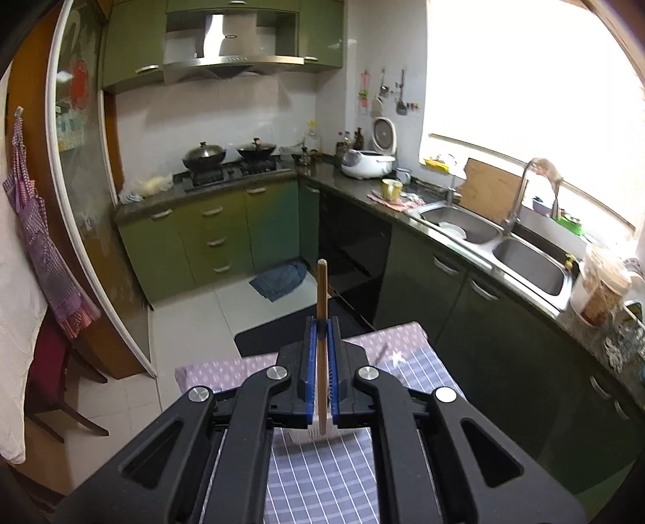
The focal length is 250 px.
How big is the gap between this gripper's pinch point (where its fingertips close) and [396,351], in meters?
0.51

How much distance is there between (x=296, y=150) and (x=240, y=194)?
718 mm

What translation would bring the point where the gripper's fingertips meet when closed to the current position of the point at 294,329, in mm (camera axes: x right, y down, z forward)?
(-168, 383, 1416)

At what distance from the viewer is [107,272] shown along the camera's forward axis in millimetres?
929

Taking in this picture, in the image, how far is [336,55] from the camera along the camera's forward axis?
1.43m

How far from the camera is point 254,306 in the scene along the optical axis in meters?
1.72

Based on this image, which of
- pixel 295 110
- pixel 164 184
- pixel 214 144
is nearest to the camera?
pixel 164 184

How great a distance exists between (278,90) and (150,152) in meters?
1.19

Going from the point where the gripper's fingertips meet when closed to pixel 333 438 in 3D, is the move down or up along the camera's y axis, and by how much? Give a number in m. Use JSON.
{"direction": "down", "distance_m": 0.298}

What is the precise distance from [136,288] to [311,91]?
2184 mm

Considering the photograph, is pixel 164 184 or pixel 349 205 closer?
pixel 349 205

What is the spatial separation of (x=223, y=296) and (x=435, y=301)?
147.2cm

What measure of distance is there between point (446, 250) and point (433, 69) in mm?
1172

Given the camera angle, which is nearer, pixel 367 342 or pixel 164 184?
pixel 367 342

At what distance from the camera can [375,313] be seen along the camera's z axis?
139.2 centimetres

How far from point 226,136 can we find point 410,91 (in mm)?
1439

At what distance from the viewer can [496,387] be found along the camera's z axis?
0.73 metres

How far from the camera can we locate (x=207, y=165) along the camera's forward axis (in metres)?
1.47

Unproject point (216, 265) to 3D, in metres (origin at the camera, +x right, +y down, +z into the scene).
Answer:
(-0.762, 0.012, 1.707)

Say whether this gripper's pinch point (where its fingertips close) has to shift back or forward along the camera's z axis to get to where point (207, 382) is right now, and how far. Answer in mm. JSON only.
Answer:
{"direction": "forward", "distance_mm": 344}

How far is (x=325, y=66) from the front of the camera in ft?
4.92

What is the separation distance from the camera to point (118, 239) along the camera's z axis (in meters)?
1.19

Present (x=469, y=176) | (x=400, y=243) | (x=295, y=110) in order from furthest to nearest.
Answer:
(x=295, y=110), (x=469, y=176), (x=400, y=243)

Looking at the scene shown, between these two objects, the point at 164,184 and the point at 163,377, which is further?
the point at 164,184

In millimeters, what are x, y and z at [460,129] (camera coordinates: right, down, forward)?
(815, -782, 1123)

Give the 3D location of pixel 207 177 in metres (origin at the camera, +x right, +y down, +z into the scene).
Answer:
(-0.774, -0.588, 1.505)

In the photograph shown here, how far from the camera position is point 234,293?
181.5 centimetres
